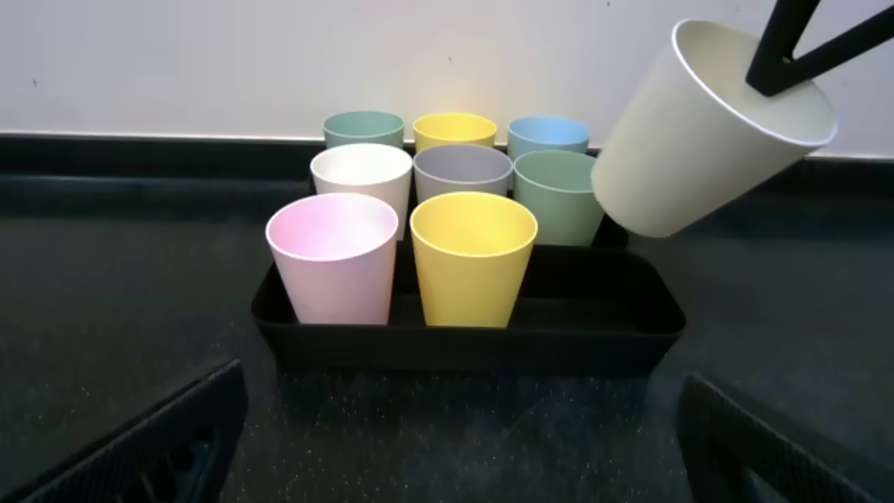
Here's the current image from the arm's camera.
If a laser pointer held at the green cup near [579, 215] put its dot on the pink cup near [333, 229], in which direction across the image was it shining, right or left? Left
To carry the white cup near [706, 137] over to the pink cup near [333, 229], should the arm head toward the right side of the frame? No
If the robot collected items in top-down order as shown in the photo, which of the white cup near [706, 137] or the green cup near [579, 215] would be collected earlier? The white cup
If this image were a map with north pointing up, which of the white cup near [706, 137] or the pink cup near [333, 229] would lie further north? The white cup
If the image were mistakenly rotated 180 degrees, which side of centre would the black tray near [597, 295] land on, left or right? Left
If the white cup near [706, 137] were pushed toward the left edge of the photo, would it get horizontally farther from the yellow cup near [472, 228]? No
